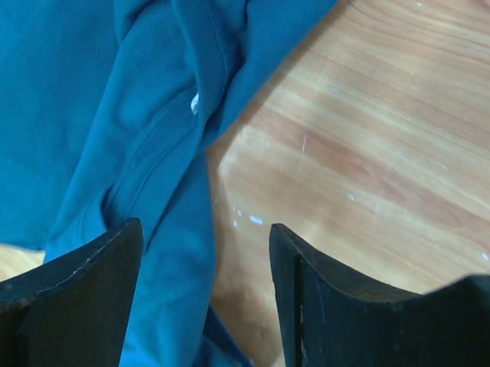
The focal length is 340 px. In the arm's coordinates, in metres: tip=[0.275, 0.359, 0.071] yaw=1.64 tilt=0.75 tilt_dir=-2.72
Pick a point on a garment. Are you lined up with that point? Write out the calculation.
Garment: at (99, 86)
Going straight down, the gripper lands at: (237, 200)
Gap right in the picture ~ -0.074 m
Gap up in the picture ~ 0.067 m
Picture right, in the arm's axes = (cos(yaw), sin(yaw)) = (cos(1.64), sin(1.64)) = (-0.069, 0.998)
Picture up, in the arm's axes = (-sin(yaw), cos(yaw)) = (-0.998, -0.069)
Move = gap right * picture right + gap up * picture up = -0.074 * (-0.069, 0.998) + 0.067 * (-0.998, -0.069) = (-0.062, -0.078) m
Target = tip + move = (0.275, 0.359) + (-0.062, -0.078) = (0.213, 0.281) m
Distance to move = sqrt((-0.062)**2 + (-0.078)**2) = 0.100 m
Lined up (within 0.02 m)? 0.100 >= 0.02, so no
